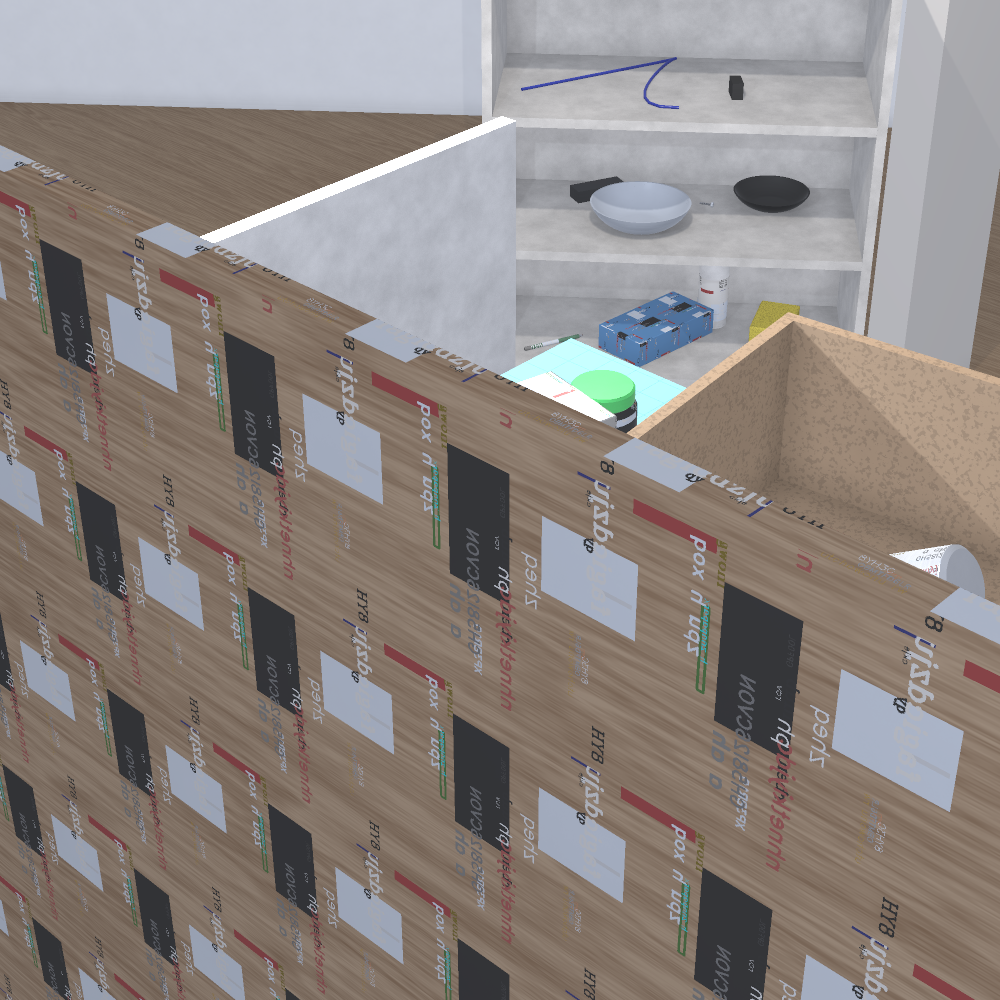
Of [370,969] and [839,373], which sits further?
[839,373]

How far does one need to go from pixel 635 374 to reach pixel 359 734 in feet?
3.341

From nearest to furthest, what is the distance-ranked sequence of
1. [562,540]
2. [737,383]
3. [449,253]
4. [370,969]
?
[562,540] → [370,969] → [737,383] → [449,253]

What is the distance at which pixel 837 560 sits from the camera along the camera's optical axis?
0.695m

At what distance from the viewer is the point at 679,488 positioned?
0.737 meters

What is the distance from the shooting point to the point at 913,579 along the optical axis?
0.685 metres

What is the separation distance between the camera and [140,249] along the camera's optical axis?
937mm

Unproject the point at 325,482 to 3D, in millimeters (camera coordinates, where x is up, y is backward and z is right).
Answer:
(8, -906, -84)

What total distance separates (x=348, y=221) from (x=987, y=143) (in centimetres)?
201.0

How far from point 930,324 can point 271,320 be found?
9.461ft

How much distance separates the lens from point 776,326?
1.668 meters

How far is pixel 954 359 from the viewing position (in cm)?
373.6

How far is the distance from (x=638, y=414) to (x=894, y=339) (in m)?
1.809

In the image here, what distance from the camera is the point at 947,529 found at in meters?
1.676

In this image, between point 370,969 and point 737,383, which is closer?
point 370,969

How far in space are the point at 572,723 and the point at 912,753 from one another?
0.615 ft

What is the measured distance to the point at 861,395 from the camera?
5.474ft

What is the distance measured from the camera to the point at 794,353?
169.3 cm

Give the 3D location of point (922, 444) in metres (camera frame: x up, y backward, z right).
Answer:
(0.049, -1.652, 0.373)

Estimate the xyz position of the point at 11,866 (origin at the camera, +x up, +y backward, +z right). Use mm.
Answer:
(-277, -1415, -369)

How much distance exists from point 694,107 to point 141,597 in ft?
7.117

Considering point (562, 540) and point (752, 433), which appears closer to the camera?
point (562, 540)

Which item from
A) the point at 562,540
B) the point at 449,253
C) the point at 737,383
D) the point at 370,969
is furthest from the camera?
the point at 449,253
